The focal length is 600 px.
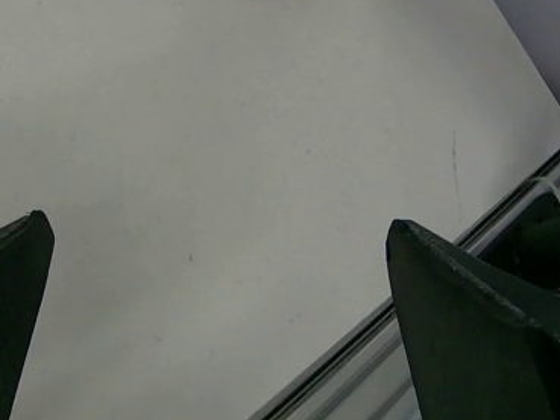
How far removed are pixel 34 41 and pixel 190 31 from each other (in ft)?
0.416

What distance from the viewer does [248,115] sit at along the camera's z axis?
47.4 cm

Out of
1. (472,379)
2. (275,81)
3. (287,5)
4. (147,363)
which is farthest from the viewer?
(287,5)

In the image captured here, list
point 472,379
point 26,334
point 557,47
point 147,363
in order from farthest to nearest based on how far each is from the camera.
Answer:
point 557,47 → point 147,363 → point 26,334 → point 472,379

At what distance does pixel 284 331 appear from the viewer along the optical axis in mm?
434

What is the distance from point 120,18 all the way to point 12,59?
9.1 centimetres

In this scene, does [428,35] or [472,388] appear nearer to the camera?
[472,388]

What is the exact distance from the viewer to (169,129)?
0.429 metres

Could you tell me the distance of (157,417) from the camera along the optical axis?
36.8 centimetres

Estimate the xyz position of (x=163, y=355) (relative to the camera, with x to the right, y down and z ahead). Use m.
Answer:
(-0.074, 0.092, 0.380)

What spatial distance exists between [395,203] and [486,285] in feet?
1.437

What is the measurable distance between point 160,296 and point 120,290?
0.027 metres

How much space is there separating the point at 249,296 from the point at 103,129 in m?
0.155

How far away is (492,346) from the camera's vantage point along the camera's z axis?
0.093 metres

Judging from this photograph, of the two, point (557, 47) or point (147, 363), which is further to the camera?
point (557, 47)

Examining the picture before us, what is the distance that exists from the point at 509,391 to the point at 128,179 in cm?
34.4

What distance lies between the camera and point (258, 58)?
19.60 inches

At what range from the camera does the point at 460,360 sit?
4.19 inches

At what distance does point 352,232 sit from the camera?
497mm

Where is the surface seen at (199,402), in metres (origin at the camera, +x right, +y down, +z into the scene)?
(-0.052, 0.122, 0.385)

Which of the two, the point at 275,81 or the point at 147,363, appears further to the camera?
the point at 275,81

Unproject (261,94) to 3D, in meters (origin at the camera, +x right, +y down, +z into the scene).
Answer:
(-0.016, -0.096, 0.487)

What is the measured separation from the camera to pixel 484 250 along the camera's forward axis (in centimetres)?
56.9
